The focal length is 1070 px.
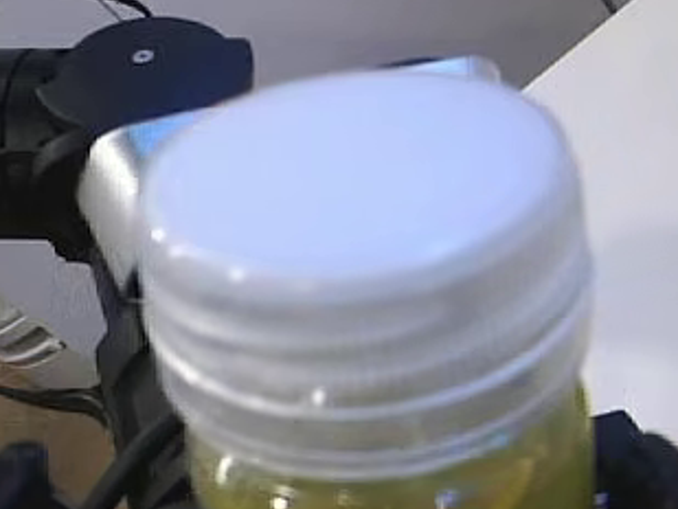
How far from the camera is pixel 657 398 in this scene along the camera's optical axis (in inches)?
22.01

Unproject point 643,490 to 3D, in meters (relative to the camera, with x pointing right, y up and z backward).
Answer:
(0.030, -0.023, -0.106)

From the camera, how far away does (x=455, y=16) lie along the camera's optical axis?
47.17 inches

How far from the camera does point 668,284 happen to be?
603 mm

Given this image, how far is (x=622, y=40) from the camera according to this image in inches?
30.41

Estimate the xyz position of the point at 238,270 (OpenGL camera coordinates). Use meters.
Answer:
(-0.008, -0.001, -0.089)

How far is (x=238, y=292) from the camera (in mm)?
89

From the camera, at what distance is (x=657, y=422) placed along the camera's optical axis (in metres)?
0.551

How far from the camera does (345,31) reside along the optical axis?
1194mm

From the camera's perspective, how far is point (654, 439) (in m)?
0.118

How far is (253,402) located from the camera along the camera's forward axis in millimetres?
91
